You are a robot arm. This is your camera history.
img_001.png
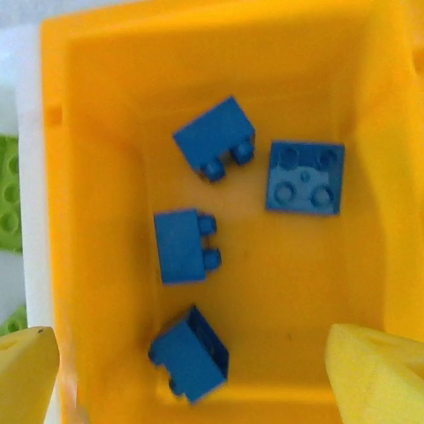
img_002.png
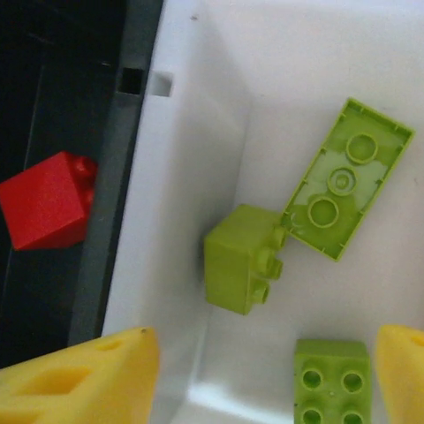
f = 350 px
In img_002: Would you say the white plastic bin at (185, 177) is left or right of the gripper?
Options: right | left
left
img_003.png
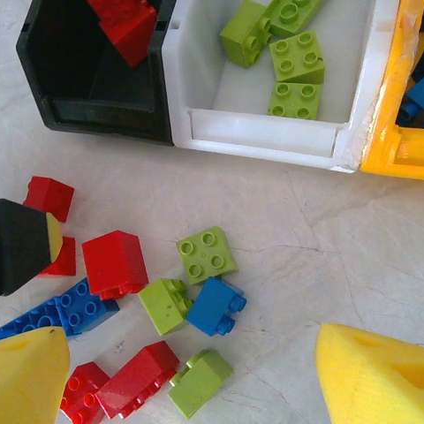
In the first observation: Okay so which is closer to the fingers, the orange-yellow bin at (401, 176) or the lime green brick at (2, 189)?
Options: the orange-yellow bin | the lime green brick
the orange-yellow bin
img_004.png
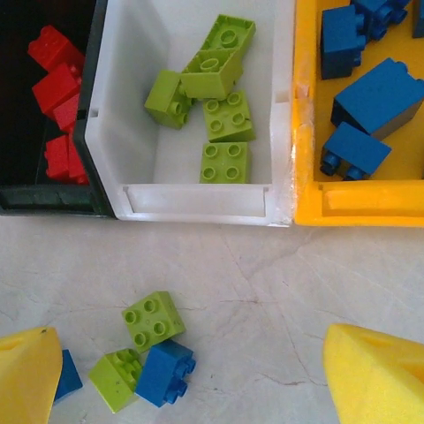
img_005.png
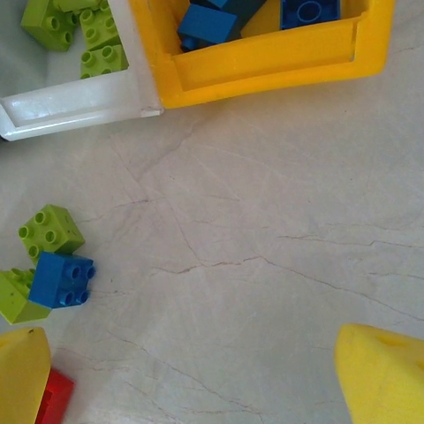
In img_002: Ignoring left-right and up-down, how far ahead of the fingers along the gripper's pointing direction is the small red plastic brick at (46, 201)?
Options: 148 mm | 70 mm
70 mm
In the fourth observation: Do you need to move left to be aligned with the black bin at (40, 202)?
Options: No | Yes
Yes
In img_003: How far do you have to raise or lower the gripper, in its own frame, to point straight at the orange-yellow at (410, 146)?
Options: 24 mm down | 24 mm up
24 mm up
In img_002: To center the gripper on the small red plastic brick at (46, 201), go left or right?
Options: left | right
left
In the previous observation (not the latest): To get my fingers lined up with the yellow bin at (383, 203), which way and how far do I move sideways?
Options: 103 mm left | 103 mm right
103 mm right
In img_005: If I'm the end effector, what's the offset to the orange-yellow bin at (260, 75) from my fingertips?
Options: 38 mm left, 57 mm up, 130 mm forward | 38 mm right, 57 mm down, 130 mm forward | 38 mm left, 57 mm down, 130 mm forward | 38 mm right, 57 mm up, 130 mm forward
38 mm right, 57 mm up, 130 mm forward
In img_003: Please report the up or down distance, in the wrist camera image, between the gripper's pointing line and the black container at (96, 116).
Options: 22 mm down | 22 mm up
22 mm up
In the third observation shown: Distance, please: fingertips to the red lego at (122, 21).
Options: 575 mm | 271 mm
271 mm
